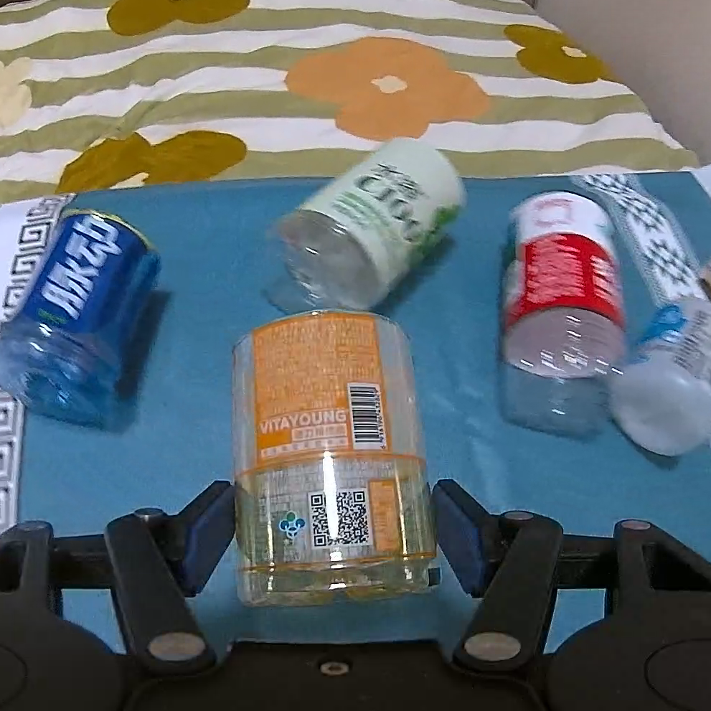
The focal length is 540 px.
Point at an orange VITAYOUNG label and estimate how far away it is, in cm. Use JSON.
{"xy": [319, 389], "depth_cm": 13.8}
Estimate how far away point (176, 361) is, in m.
0.265
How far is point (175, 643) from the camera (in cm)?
6.1
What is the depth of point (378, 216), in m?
0.244
